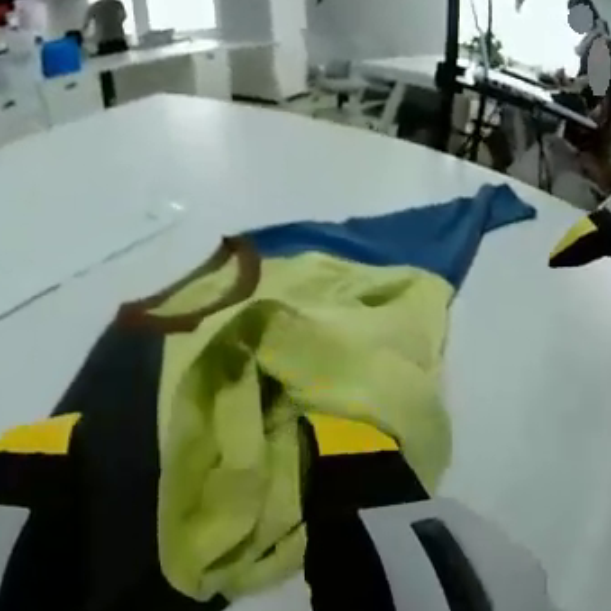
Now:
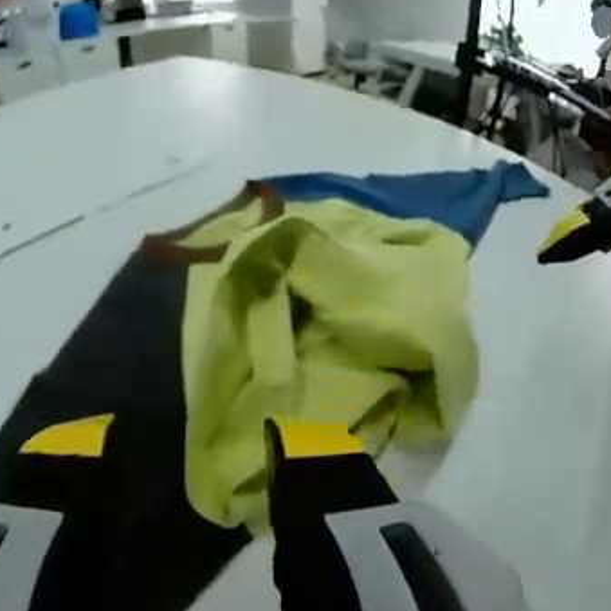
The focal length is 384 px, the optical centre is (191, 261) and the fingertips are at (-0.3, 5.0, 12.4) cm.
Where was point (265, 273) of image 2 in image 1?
[234, 355]
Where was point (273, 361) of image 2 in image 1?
[241, 445]
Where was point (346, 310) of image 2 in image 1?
[316, 388]
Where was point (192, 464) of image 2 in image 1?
[165, 539]
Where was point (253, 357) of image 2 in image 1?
[221, 442]
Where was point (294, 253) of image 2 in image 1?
[261, 335]
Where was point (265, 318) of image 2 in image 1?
[234, 402]
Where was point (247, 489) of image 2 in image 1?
[222, 563]
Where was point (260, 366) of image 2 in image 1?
[228, 451]
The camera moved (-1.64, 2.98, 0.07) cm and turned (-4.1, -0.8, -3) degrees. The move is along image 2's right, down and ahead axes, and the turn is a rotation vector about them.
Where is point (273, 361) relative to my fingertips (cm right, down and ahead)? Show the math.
Same point in image 1: (241, 445)
Lens distortion: too large to triangulate
Depth ≈ 17.2 cm
Right of the camera ≈ 3.8 cm
Down from the camera ≈ 4.7 cm
From the fingertips = (right, down, depth) - fingertips = (3.8, 4.7, 17.2) - (-0.3, 5.0, 12.4) = (4.1, -0.3, 4.8) cm
Between the fingers? no
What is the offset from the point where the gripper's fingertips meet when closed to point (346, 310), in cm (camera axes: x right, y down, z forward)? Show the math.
Same point in image 1: (316, 388)
Lens distortion: too large to triangulate
Depth ≈ 17.7 cm
Right of the camera ≈ 7.7 cm
Down from the camera ≈ 2.4 cm
From the fingertips = (right, down, depth) - fingertips = (7.7, 2.4, 17.7) - (-0.3, 5.0, 12.4) = (8.0, -2.6, 5.3) cm
Between the fingers? no
